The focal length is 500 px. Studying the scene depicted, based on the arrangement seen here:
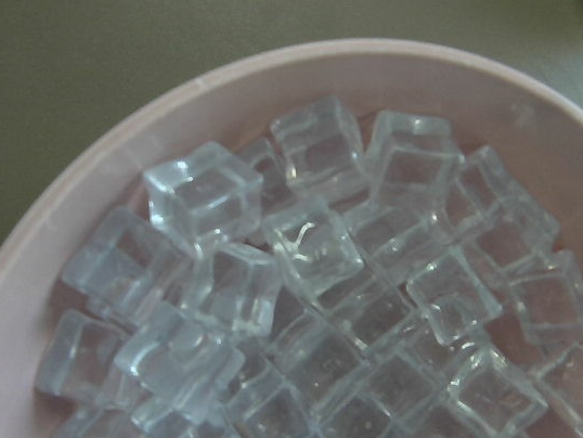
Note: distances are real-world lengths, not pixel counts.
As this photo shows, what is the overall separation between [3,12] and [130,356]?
5.62 inches

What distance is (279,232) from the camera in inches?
5.99

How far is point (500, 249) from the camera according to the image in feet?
0.559

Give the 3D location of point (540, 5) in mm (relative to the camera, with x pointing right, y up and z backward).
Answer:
(127, 109, -258)

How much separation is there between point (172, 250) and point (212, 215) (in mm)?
15

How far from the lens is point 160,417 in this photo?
0.461 ft

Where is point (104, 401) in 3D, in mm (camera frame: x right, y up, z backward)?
(-51, -50, -136)

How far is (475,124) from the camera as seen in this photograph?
0.150 meters

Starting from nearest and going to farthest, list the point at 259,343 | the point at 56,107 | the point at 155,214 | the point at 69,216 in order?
1. the point at 69,216
2. the point at 155,214
3. the point at 259,343
4. the point at 56,107

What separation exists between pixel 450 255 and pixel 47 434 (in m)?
0.132

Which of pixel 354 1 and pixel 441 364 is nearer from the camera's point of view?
pixel 441 364

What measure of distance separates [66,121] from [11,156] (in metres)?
0.024

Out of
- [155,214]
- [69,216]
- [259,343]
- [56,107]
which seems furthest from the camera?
[56,107]

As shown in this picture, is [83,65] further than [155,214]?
Yes

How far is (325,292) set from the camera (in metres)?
0.161

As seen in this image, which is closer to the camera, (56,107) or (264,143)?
(264,143)

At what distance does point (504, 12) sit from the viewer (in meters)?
0.252

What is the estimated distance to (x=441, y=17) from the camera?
0.792 ft

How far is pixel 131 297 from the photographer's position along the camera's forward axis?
13.6 cm

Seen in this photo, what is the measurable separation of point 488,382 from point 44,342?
0.457 ft

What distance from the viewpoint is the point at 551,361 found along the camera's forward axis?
0.559 feet

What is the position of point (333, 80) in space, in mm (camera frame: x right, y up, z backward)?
(11, 36, -130)
